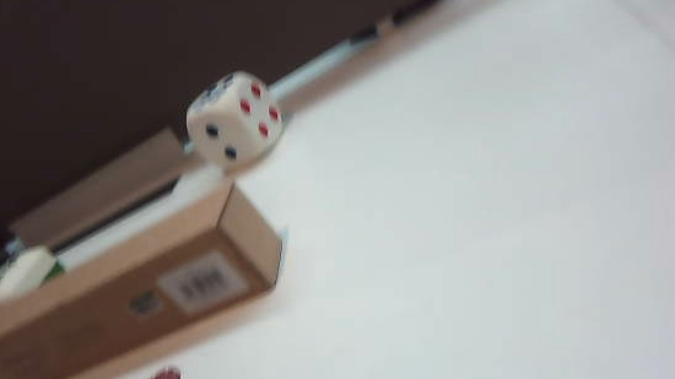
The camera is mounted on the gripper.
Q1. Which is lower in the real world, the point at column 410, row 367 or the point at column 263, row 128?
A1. the point at column 410, row 367

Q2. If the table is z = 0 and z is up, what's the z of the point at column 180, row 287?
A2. approximately 34 millimeters

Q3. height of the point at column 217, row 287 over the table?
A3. approximately 21 millimeters

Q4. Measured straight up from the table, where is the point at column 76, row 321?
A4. approximately 46 millimeters

